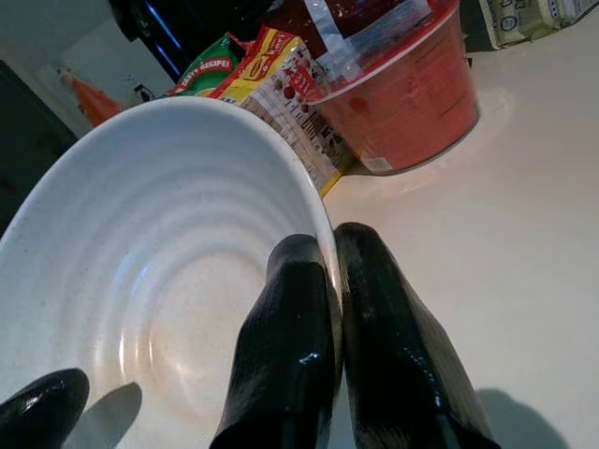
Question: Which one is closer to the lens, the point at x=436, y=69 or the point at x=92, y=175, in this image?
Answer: the point at x=92, y=175

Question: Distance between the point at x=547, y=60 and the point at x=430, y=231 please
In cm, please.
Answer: 20.0 cm

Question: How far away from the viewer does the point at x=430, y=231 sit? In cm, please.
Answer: 23.3 cm

